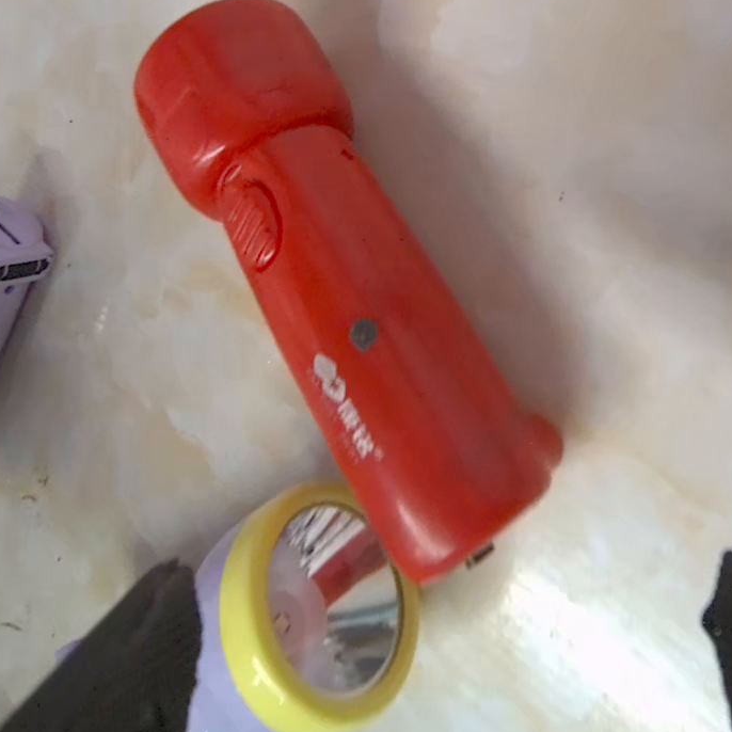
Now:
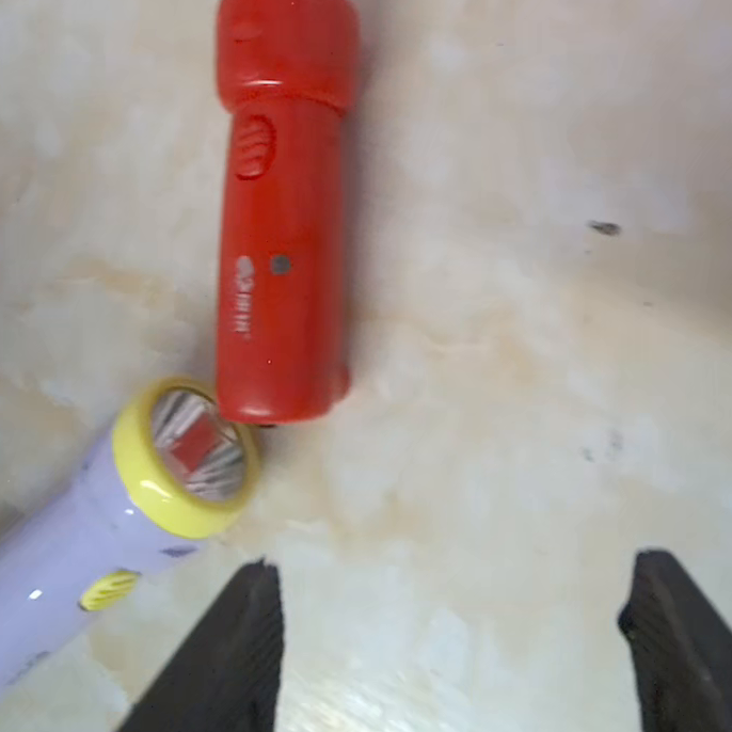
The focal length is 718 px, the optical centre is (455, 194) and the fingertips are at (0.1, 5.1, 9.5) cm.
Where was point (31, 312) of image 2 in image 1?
[154, 320]
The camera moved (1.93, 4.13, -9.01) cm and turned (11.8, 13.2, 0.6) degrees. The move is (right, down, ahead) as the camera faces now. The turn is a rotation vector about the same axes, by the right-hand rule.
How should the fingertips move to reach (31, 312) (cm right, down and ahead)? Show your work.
Same point in image 1: (154, 320)
Lens distortion: small
Without the rotation = (154, 320) rotated by (-11.8, -13.2, -0.6) degrees = (-94, 517)
Shift in y = 517 - 312 = 205 px
Pixels from centre = 517 - 194 = 323 px
Depth = (focal length × move down - pixels from centre × move ahead) / shift = (718 × 4.13 - 323 × (-9.01)) / 205 = (2965.34 - (-2910.23)) / 205 = 5875.57 / 205 = 28.7 cm
Right of the camera ≈ -17.0 cm
Down from the camera ≈ 4.4 cm
From the fingertips = (right, down, depth) - fingertips = (-17.0, 4.4, 28.7) - (0.1, 5.1, 9.5) = (-17.1, -0.7, 19.2) cm
Between the fingers? no
